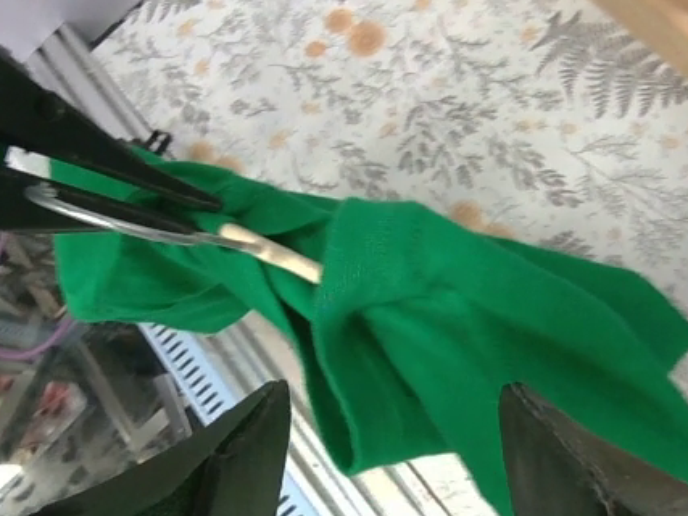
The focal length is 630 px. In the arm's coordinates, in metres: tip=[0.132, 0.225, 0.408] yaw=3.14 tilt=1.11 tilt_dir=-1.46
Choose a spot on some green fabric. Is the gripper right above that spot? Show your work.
Green fabric: at (431, 313)
Going straight down, the gripper lands at: (440, 398)
Gap right in the image ≈ 0.000 m
Gap up in the image ≈ 0.026 m
Image right, in the arm's axes = (cos(yaw), sin(yaw)) = (cos(3.14), sin(3.14)) = (-1.000, 0.002)
Image up, in the arm's axes = (-sin(yaw), cos(yaw)) = (-0.002, -1.000)
Move = gap right × image right + gap up × image up = 0.000 × (-1.000, 0.002) + 0.026 × (-0.002, -1.000) = (0.000, -0.026) m
Goal = tip + move = (0.132, 0.225) + (0.000, -0.026) = (0.132, 0.199) m
Distance to move = √(0.000² + (-0.026)²) = 0.026 m
Lined up (within 0.02 m)? 0.026 ≥ 0.02, so no
